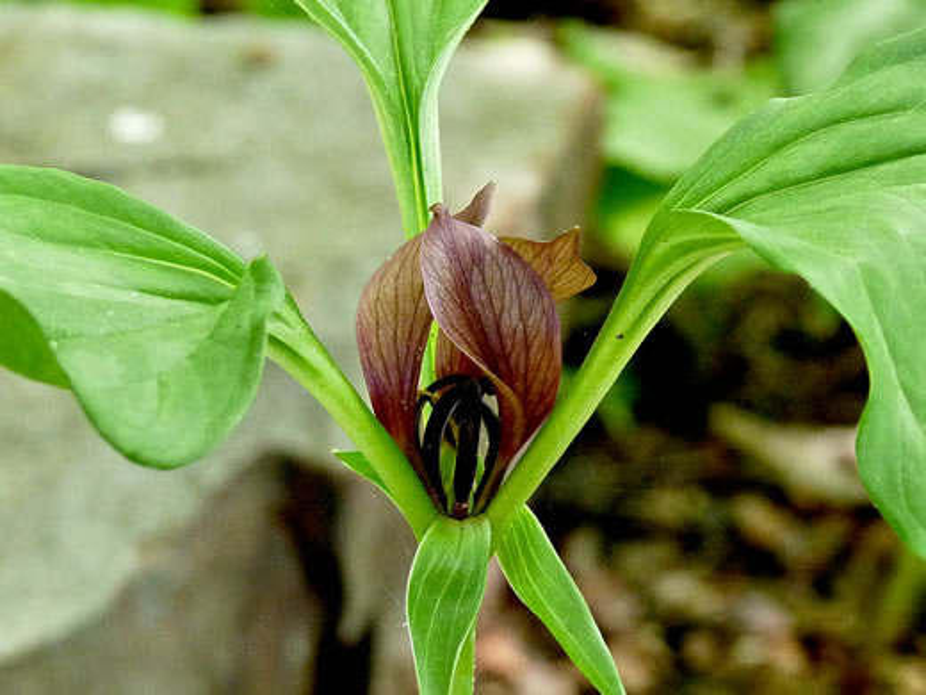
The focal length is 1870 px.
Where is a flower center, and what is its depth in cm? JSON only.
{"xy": [458, 441], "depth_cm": 19.9}
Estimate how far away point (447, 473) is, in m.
0.202
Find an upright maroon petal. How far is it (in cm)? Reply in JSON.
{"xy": [495, 319], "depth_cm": 19.4}
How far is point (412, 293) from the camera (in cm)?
19.8
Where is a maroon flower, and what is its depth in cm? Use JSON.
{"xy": [471, 348], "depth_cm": 19.4}
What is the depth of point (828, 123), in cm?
20.2
